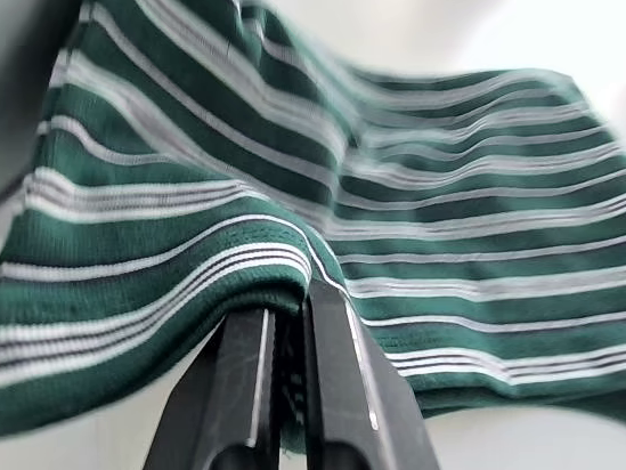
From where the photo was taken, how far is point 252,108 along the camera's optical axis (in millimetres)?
161

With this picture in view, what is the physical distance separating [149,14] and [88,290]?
10.9 centimetres

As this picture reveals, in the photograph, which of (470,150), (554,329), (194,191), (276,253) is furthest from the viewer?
(470,150)

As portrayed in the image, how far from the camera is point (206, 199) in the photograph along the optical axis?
0.099 meters

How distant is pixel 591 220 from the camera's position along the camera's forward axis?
17.1 centimetres

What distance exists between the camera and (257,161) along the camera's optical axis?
161 millimetres

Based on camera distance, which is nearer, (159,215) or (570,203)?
(159,215)

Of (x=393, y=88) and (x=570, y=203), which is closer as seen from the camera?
(x=570, y=203)

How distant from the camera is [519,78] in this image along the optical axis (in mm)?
228

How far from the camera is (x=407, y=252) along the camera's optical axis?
0.523ft

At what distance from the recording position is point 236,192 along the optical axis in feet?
0.335

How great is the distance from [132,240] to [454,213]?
0.147 meters

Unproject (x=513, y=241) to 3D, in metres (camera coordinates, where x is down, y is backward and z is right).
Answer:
(0.003, -0.165, 0.092)

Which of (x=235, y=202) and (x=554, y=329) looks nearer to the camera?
(x=235, y=202)

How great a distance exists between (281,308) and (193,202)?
0.045 meters

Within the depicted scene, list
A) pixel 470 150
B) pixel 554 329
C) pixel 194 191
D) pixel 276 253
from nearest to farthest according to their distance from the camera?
pixel 276 253 → pixel 194 191 → pixel 554 329 → pixel 470 150

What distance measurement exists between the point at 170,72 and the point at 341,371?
136 millimetres

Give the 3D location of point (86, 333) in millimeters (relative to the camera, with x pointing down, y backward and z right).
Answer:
(22, -74, -51)

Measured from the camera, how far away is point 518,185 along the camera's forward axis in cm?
18.3

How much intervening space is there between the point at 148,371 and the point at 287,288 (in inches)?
1.37

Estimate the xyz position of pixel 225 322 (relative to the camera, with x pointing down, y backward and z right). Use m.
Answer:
(0.017, -0.065, -0.017)

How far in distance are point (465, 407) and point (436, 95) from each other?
18.1cm

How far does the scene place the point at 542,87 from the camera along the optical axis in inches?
8.72
